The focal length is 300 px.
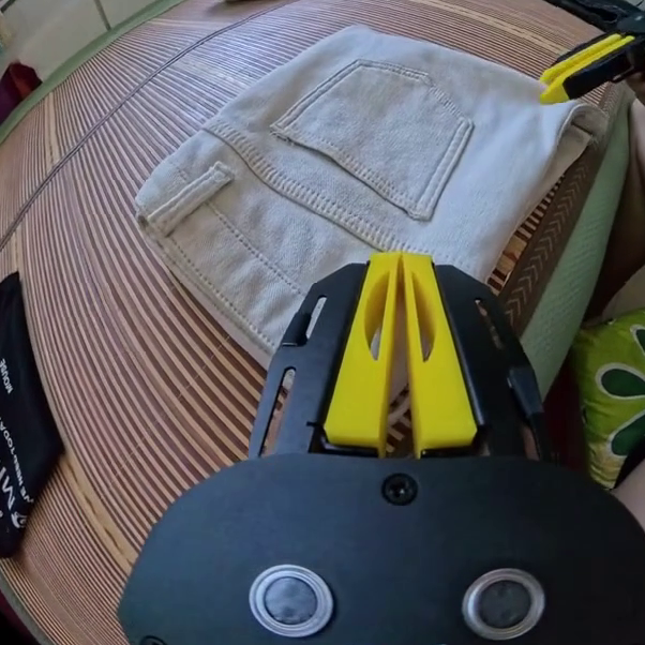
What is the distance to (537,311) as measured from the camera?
27.4 centimetres

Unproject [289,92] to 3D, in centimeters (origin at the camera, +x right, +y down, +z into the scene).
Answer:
(-5.2, -25.8, 28.5)

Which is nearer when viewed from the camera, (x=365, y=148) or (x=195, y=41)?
(x=365, y=148)

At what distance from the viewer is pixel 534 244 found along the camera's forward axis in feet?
0.926

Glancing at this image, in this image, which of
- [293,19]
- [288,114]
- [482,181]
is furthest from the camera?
[293,19]

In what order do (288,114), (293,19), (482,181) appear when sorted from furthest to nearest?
1. (293,19)
2. (288,114)
3. (482,181)

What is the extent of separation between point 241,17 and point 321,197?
2.766 ft

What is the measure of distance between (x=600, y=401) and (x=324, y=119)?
58.6 centimetres

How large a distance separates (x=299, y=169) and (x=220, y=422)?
0.854ft

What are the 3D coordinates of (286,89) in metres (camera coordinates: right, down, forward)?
(-0.056, -0.264, 0.285)

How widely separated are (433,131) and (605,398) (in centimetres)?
49.8

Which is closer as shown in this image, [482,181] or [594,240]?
[482,181]

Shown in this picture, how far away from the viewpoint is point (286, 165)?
275 mm

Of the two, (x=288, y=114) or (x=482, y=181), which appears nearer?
(x=482, y=181)

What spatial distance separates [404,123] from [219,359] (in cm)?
32.0

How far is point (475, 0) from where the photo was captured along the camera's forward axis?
42.0cm

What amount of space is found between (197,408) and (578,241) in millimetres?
485

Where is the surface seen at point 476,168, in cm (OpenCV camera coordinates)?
(14.9, -14.9, 24.2)

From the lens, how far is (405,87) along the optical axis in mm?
277

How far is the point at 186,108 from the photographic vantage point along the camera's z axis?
17.40 inches

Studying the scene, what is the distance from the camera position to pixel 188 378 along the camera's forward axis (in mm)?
314

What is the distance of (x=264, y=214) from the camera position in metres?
0.261

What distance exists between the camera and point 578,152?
268 mm
